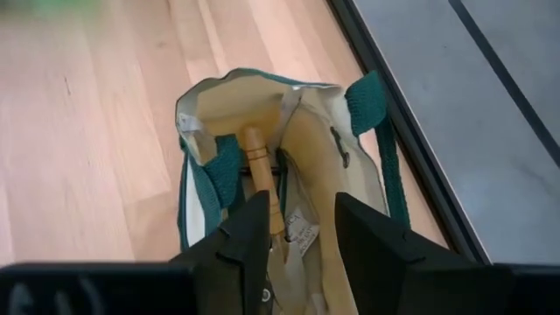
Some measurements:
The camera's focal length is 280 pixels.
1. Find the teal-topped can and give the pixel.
There isn't a teal-topped can in this view.
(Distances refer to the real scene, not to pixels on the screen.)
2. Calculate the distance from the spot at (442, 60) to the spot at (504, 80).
Around 33 cm, point to point.
